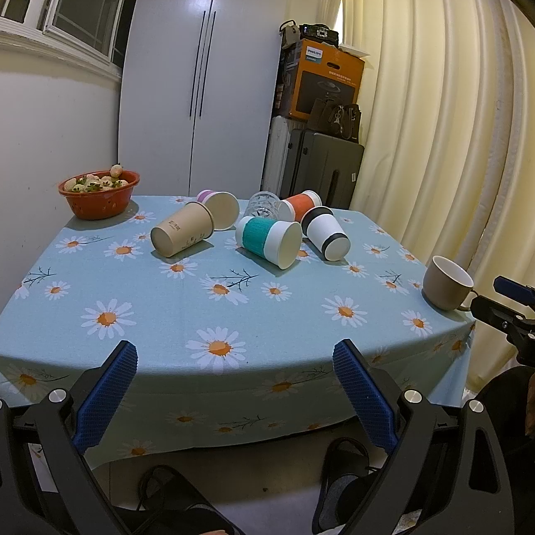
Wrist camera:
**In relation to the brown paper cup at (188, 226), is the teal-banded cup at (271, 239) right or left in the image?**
Right

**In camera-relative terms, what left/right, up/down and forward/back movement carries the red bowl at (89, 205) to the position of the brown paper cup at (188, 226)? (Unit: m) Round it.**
Right by 0.22 m / down by 0.06 m / back by 0.05 m

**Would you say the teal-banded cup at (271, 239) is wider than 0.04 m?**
Yes

